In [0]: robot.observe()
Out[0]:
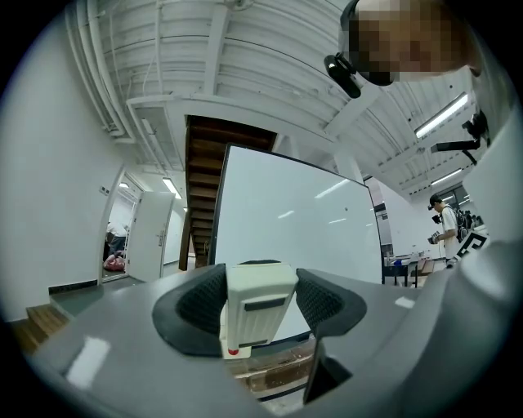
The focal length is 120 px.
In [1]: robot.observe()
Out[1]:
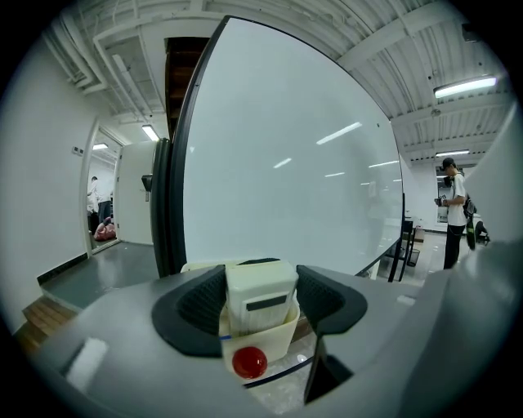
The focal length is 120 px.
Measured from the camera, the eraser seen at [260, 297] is 7 centimetres away.
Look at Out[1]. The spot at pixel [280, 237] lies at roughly 20 centimetres from the camera.
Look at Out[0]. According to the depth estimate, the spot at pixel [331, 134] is 149 centimetres from the camera.
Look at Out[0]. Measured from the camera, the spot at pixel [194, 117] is 142 centimetres away.
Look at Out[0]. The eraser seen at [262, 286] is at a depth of 9 centimetres.
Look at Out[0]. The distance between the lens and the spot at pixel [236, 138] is 162 centimetres.
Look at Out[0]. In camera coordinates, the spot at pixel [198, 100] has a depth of 102 centimetres.
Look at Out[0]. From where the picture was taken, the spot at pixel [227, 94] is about 115 centimetres away.
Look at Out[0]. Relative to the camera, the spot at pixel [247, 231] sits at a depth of 46 centimetres.
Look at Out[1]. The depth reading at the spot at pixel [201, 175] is 16 centimetres.
